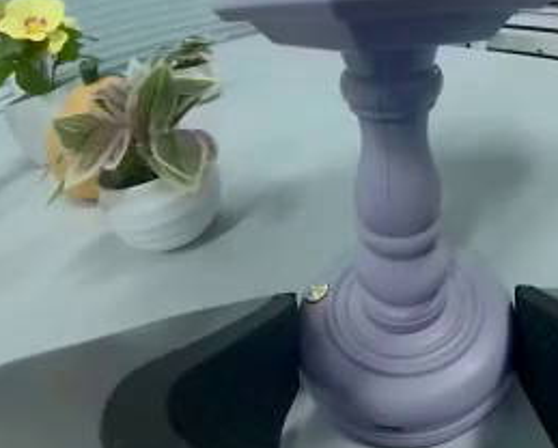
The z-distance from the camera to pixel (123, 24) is 0.660 meters.
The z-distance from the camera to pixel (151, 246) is 0.170 meters.
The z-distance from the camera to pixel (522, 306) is 0.071 meters.
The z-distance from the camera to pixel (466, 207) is 0.147 meters.
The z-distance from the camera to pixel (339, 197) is 0.184 meters.
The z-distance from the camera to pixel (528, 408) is 0.072 meters.
